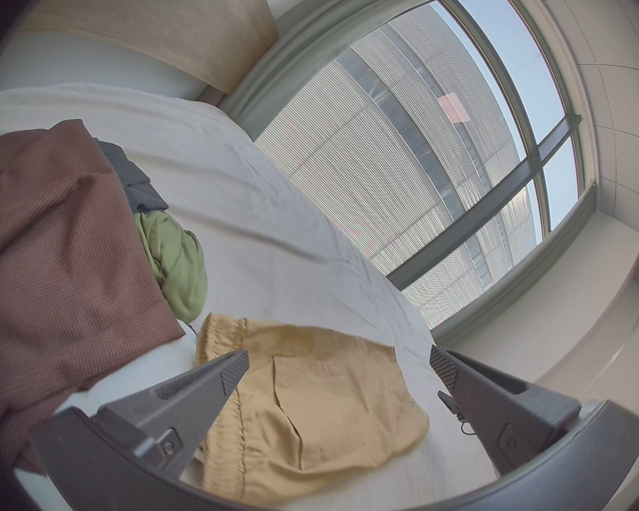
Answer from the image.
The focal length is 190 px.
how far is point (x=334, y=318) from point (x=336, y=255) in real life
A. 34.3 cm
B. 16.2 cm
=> A
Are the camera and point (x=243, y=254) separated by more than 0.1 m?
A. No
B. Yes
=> B
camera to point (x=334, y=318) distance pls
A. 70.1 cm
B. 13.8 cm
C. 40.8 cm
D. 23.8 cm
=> C
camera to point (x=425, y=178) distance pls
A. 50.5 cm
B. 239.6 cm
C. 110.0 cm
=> C
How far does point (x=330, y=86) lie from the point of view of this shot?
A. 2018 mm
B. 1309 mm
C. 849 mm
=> C
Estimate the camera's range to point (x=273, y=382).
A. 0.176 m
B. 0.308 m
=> A
